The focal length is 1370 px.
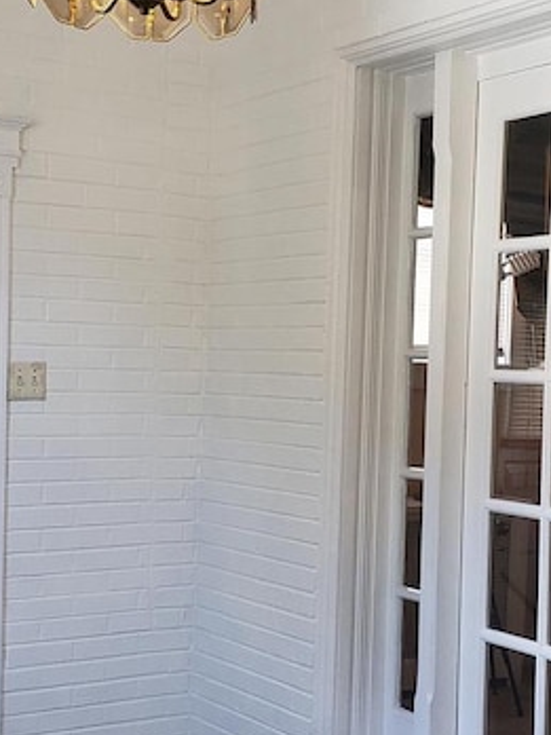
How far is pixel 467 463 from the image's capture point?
11.8ft

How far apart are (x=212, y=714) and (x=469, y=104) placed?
206 centimetres

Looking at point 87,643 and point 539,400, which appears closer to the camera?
point 539,400

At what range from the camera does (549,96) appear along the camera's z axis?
11.0 feet

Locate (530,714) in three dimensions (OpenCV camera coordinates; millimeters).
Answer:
(638, 868, 3380)

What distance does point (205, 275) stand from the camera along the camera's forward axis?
4470 mm

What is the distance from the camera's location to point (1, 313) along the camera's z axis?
13.6ft

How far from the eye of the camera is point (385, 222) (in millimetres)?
3885

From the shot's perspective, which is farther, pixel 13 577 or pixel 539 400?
pixel 13 577

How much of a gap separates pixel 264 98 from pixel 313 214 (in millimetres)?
492

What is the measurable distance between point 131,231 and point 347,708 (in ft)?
5.29

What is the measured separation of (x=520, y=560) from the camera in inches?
135

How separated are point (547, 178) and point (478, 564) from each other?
1.02 metres

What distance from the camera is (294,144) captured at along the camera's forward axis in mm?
4057

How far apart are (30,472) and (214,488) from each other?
1.88ft

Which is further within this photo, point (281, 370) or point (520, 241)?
point (281, 370)

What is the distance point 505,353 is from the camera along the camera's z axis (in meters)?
3.49

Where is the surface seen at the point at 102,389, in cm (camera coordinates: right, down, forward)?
(-53, 7, 432)

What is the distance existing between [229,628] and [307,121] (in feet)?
5.12

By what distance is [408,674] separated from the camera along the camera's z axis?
3.85 m

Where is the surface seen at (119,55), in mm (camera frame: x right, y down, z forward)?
(-481, -970, 4347)
